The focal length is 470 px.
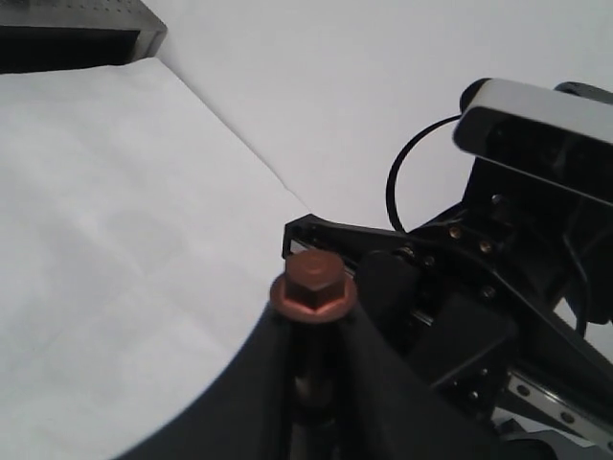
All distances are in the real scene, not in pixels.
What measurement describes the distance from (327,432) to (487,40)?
0.598 m

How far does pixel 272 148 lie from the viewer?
30.76 inches

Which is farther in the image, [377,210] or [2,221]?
[377,210]

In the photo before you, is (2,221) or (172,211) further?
(172,211)

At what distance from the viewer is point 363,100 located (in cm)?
69.1

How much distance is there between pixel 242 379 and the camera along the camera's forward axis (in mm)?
80

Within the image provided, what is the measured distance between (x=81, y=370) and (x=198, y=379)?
0.109 m

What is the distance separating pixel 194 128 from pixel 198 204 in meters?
0.172

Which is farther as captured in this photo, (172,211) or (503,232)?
(172,211)

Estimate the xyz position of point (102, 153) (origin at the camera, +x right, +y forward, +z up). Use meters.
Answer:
(-0.255, 0.593, 0.070)

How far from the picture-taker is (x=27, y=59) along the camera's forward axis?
605mm

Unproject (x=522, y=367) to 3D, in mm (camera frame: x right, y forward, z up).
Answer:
(75, 167, -55)

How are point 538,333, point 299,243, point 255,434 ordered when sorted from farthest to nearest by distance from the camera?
1. point 299,243
2. point 538,333
3. point 255,434

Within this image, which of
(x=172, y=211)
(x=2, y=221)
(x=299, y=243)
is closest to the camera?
(x=299, y=243)

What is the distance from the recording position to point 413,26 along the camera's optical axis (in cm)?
62.7

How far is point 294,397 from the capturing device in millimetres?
108

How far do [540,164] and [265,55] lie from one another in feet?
1.995

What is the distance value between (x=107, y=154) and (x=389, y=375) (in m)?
0.588

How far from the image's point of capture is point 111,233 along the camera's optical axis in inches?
20.42

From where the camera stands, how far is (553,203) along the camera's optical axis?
0.649ft

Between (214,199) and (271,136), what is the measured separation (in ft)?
0.543

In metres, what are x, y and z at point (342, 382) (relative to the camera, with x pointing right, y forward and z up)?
(0.007, 0.093, -0.034)

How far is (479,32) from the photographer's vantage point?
1.960 feet
